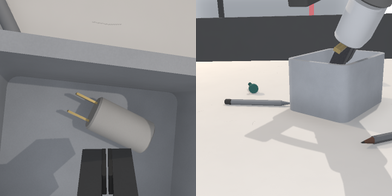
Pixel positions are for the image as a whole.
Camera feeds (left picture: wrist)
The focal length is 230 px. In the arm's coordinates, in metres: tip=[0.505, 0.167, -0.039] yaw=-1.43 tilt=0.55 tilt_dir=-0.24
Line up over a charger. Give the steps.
Charger: pixel (118, 124)
Going straight down, the gripper lands at: (91, 142)
Gap right in the image ≈ 0.014 m
Gap up in the image ≈ 0.014 m
Image right, in the arm's axes = (cos(yaw), sin(yaw)) = (cos(-1.43), sin(-1.43)) = (0.140, -0.990)
Image up, in the arm's axes = (-sin(yaw), cos(yaw)) = (0.990, 0.140)
Move = gap right × image right + gap up × image up = 0.014 × (0.140, -0.990) + 0.014 × (0.990, 0.140) = (0.016, -0.012) m
New position = tip + move = (0.505, 0.167) + (0.016, -0.012) = (0.521, 0.155) m
Distance to move = √(0.016² + (-0.012)²) = 0.02000 m
Lined up already (within 0.02 m)? 0.02000 ≥ 0.02, so no
